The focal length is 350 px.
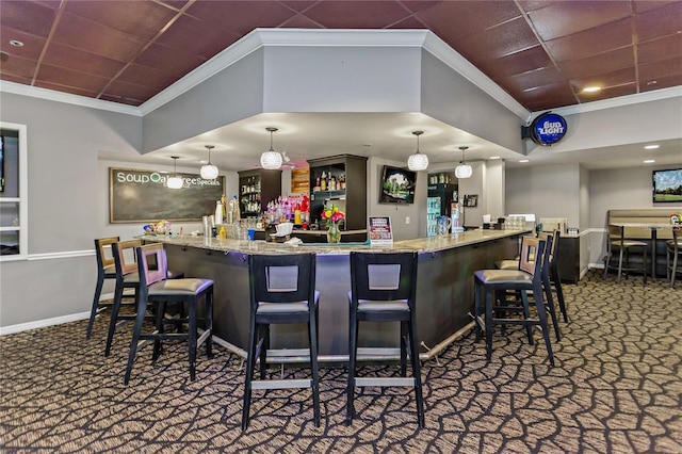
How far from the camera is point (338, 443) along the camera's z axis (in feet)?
6.76

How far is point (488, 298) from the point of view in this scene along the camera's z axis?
3.15 m

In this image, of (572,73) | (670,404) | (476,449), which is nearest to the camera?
(476,449)

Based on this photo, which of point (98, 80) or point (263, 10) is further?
point (98, 80)

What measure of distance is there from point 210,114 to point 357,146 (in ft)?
6.71

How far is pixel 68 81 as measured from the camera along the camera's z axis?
4.12 m

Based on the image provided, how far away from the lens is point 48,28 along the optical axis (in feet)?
9.84

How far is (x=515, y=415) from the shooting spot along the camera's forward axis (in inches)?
91.4

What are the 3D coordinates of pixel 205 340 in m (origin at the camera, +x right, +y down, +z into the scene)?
(-1.20, 1.01, 3.13)

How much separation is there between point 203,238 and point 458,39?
130 inches

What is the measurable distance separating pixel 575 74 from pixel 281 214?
5311 millimetres

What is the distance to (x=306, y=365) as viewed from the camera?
9.82 feet

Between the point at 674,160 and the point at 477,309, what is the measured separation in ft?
20.3

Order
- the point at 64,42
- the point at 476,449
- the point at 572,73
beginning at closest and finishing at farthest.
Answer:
the point at 476,449, the point at 64,42, the point at 572,73

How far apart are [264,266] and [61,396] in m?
1.88

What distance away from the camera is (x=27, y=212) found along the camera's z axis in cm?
420

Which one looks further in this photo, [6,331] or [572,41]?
[6,331]

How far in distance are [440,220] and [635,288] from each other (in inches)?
166

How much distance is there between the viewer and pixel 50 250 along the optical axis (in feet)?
14.5

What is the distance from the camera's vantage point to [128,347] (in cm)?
353

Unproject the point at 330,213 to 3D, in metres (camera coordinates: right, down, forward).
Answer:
(-0.12, -0.15, 4.03)

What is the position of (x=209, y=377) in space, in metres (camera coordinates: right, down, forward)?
(-1.07, 1.22, 2.86)
